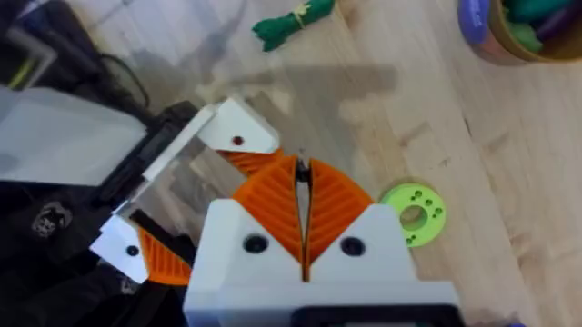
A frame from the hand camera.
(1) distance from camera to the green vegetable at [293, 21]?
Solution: around 40.0 cm
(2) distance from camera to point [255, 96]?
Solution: around 42.9 cm
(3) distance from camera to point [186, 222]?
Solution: around 46.9 cm
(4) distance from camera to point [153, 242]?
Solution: around 27.8 cm
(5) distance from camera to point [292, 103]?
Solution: around 43.0 cm
